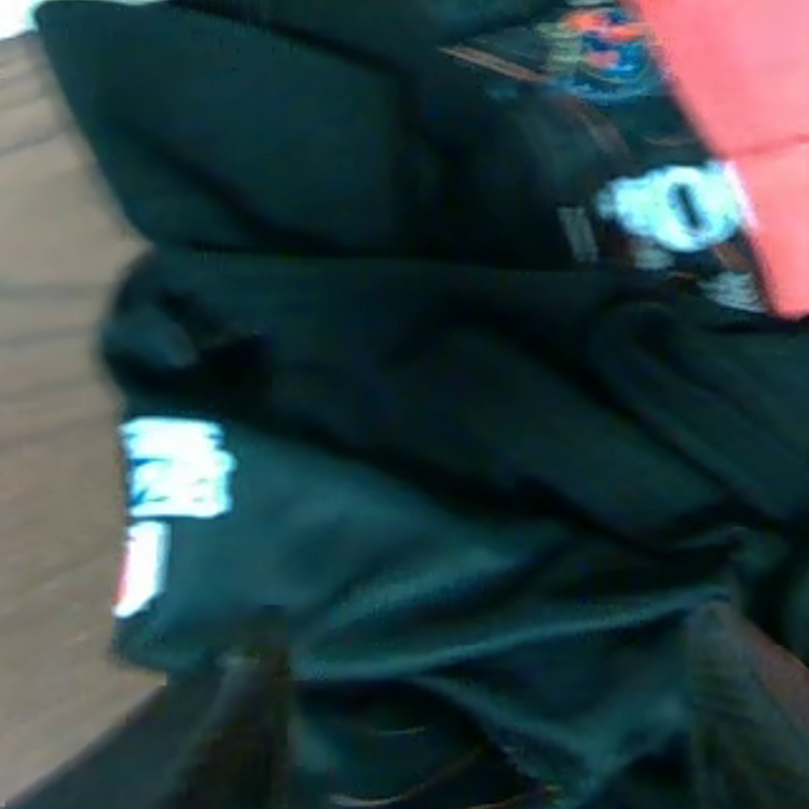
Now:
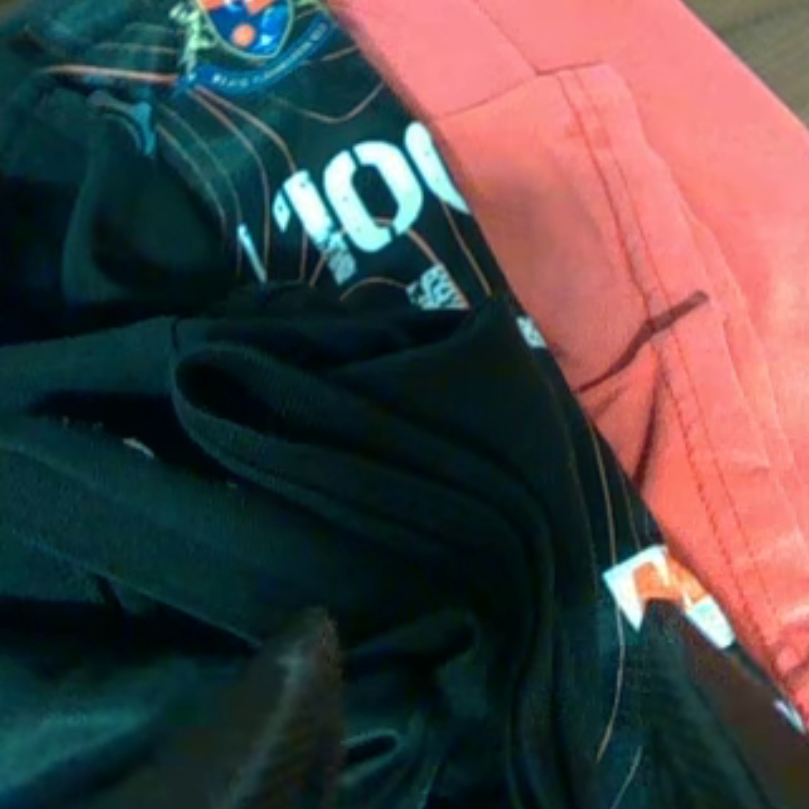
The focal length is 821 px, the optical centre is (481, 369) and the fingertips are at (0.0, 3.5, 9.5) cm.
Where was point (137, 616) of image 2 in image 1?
[507, 489]
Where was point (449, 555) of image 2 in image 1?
[755, 485]
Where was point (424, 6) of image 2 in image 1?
[720, 63]
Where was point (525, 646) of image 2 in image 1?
[802, 557]
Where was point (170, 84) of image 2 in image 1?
[540, 83]
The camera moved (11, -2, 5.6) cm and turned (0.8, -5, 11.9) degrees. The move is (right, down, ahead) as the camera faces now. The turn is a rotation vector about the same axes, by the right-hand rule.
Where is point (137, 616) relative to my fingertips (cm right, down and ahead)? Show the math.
Same point in image 1: (507, 489)
Lens distortion: small
Without the rotation = (507, 489) rotated by (-0.8, 5, -11.9) degrees = (604, 486)
Parallax in x = 604 − 137 = 467 px
Pixels from centre = 604 − 481 = 123 px
Depth = (focal length × move right − pixels from centre × move ahead) ÷ parallax = (821 × 11 − 123 × 5.6) ÷ 467 = (9031 − 688.8) ÷ 467 = 8342.2 ÷ 467 = 17.9 cm
Right of the camera = (x − centre x) × depth ÷ focal length = (137 − 481) × 17.9 ÷ 821 = -7.5 cm
Down from the camera = (y − centre y) × depth ÷ focal length = (616 − 369) × 17.9 ÷ 821 = 5.4 cm
Offset = (right, down, depth) − fingertips = (-7.5, 5.4, 17.9) − (0.0, 3.5, 9.5) = (-7.5, 1.9, 8.4) cm
Is that point where the fingertips would close? no
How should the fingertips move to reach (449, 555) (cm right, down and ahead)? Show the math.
Same point in image 1: (755, 485)
Lens distortion: small
Without the rotation = (755, 485) rotated by (-0.8, 5, -11.9) degrees = (857, 432)
Parallax in x = 857 − 449 = 408 px
Pixels from centre = 857 − 481 = 376 px
Depth = (focal length × move right − pixels from centre × move ahead) ÷ parallax = (821 × 11 − 376 × 5.6) ÷ 408 = (9031 − 2105.6) ÷ 408 = 6925.4 ÷ 408 = 17.0 cm
Right of the camera = (x − centre x) × depth ÷ focal length = (449 − 481) × 17.0 ÷ 821 = -0.7 cm
Down from the camera = (y − centre y) × depth ÷ focal length = (555 − 369) × 17.0 ÷ 821 = 3.9 cm
Offset = (right, down, depth) − fingertips = (-0.7, 3.9, 17.0) − (0.0, 3.5, 9.5) = (-0.7, 0.4, 7.5) cm
Is that point where the fingertips would close? no
